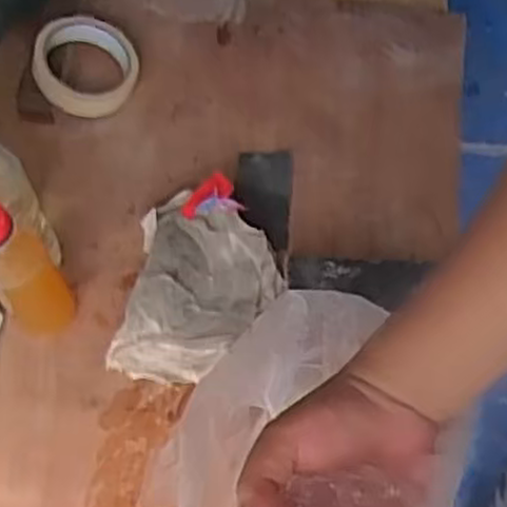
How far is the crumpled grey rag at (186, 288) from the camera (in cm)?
70.5
